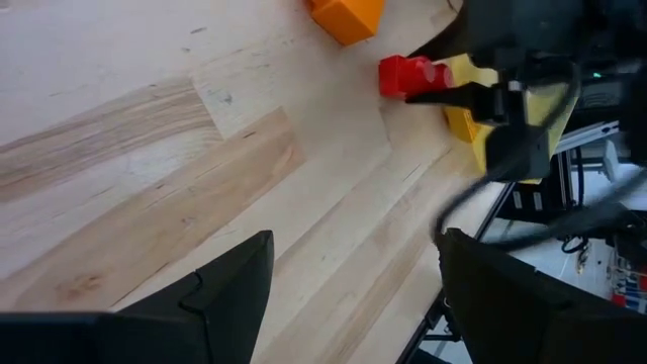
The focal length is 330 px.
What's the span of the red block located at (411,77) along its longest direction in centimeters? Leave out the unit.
6.3

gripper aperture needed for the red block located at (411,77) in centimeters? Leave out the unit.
3.0

